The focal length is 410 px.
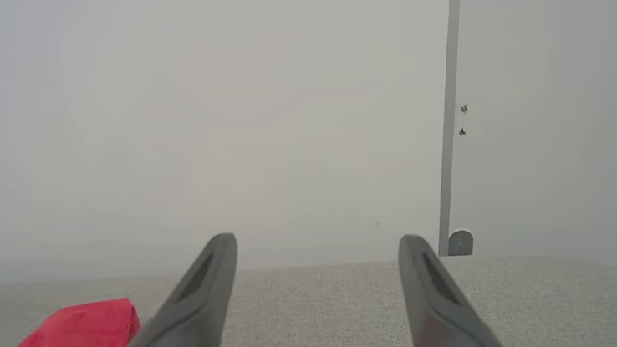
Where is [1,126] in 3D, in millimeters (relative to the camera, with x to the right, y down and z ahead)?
(-453, -69, 612)

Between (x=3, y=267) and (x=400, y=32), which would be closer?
(x=400, y=32)

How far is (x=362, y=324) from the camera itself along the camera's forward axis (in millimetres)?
353

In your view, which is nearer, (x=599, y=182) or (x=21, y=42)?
(x=21, y=42)

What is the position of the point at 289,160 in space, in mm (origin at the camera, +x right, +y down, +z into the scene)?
(-28, -19, 621)

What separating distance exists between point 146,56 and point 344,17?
27.1 cm

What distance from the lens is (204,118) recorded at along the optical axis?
1.978 feet

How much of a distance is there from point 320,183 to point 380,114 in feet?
0.44

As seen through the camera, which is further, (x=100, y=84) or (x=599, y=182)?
(x=599, y=182)

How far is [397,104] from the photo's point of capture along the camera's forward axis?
0.59m

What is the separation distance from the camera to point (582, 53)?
60.8cm

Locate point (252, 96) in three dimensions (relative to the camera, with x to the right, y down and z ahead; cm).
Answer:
(-7.8, -10.8, 59.2)

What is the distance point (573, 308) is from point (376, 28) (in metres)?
0.40

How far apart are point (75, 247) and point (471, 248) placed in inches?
26.78

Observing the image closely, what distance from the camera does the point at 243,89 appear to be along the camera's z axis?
588 mm

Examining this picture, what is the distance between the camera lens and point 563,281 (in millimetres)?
406

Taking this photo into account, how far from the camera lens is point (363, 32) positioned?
1.839 feet

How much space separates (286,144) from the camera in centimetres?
61.3

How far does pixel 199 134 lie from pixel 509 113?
0.47 metres

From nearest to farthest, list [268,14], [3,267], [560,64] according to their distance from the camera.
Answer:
[268,14], [560,64], [3,267]

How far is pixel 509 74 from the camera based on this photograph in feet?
2.05

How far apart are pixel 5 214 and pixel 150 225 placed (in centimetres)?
23.5

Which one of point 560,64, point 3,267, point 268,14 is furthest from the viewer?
point 3,267
